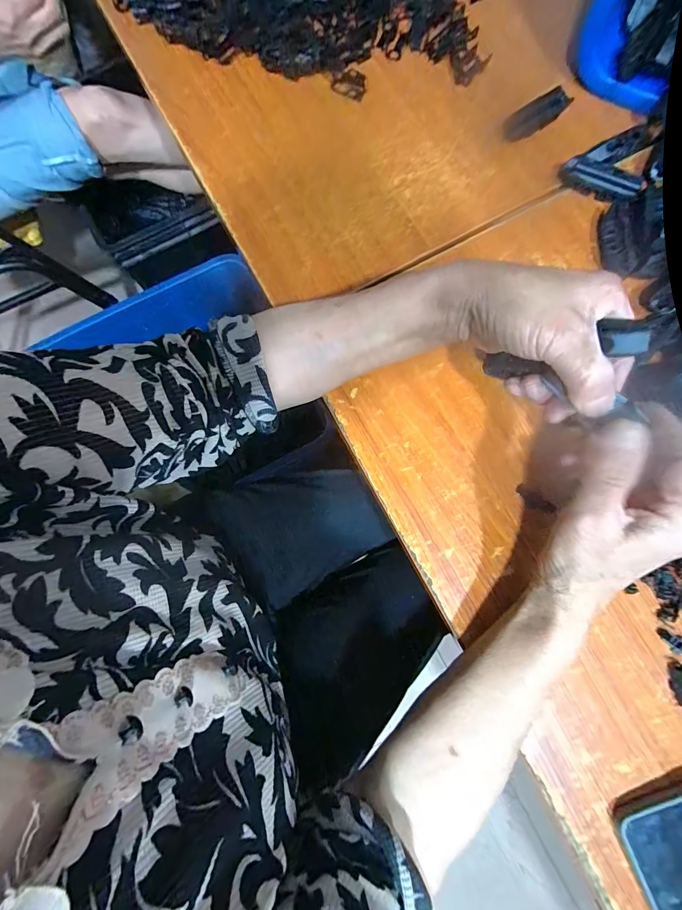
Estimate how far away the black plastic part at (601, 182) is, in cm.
35.5
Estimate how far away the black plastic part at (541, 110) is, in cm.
37.2
